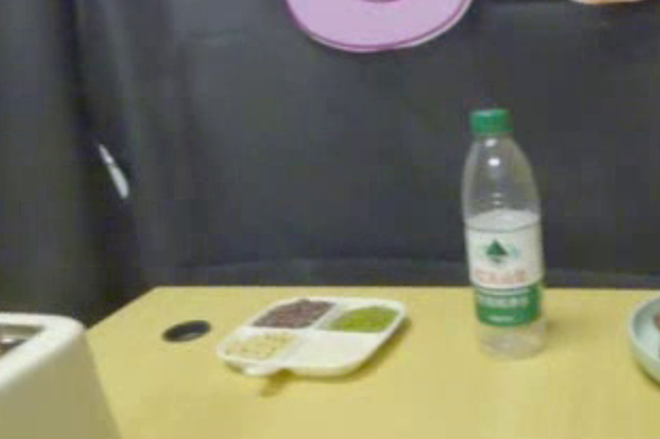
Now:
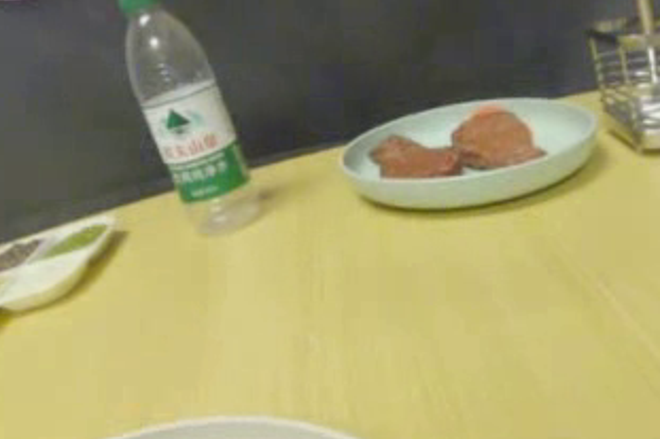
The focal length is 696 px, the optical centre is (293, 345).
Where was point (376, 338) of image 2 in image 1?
out of view
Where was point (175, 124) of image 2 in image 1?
[494, 252]
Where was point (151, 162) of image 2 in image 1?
[451, 253]
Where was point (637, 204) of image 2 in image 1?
out of view
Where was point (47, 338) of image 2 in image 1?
[323, 413]
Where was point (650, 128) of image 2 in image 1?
out of view
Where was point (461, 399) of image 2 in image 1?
out of view
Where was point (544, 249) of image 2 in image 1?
out of view
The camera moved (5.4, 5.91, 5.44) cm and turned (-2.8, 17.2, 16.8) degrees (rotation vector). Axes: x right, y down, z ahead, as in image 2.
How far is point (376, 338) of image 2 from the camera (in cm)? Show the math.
In image 1: out of view, so can't triangulate
Depth ≈ 35.8 cm
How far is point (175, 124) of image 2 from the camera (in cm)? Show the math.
In image 1: (494, 252)
Lens distortion: too large to triangulate
Depth ≈ 52.9 cm
